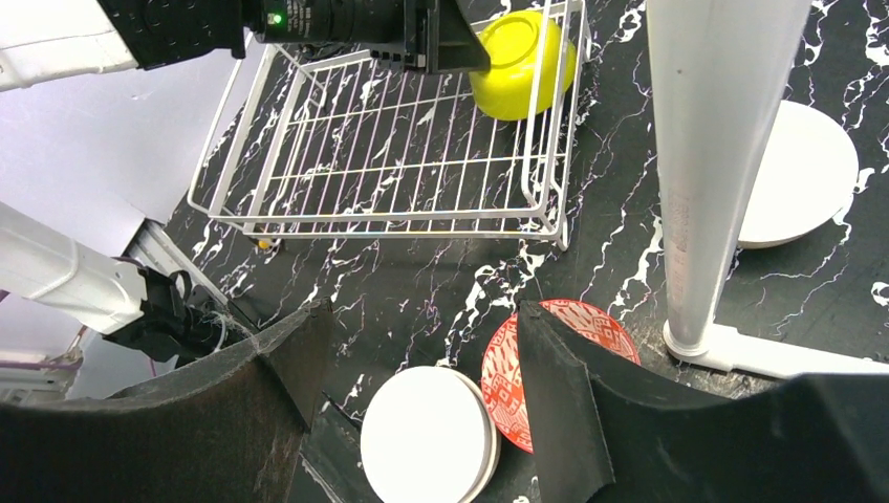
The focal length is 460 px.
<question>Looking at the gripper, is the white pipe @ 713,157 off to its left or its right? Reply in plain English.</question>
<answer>Relative to the end effector, the white pipe @ 713,157 falls on the right.</answer>
